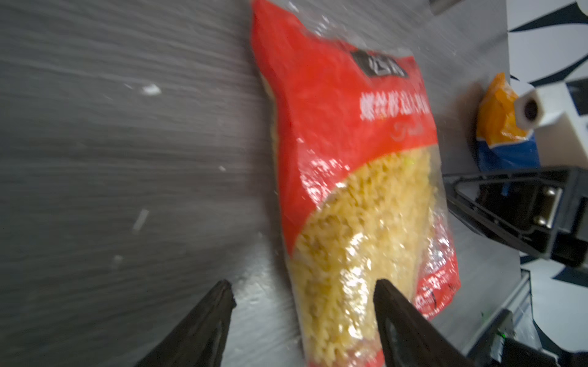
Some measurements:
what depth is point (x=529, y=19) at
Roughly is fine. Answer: 522 mm.
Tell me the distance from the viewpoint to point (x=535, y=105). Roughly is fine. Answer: 187 mm.
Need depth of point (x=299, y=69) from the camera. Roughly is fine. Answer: 105 mm.
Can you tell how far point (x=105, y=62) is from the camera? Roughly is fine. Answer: 87 mm.
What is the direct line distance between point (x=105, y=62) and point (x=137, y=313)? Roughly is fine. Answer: 103 mm.
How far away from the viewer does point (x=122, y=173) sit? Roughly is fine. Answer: 89 mm.
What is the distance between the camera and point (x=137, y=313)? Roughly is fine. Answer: 91 mm.
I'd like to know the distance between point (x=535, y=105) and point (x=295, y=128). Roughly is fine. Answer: 237 mm.
